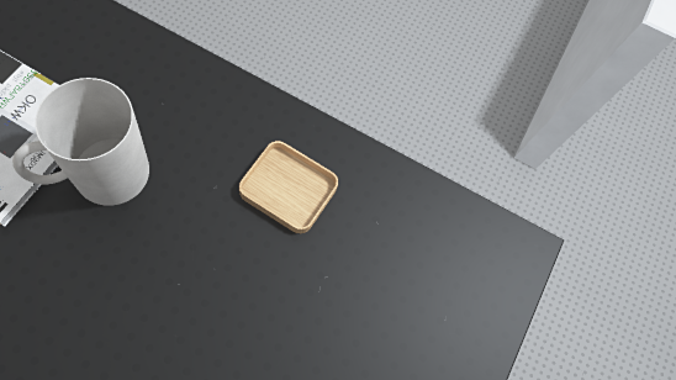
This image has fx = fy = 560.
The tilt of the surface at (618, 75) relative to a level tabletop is 90 deg.
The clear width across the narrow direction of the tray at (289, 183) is 3.0in.
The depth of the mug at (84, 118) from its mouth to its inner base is 4.5in.
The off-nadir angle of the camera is 26 deg.
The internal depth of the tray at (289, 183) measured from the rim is 0.5in.
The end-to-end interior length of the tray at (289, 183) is 3.5in.
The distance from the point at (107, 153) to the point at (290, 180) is 8.4in.
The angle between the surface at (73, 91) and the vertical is 1 deg.
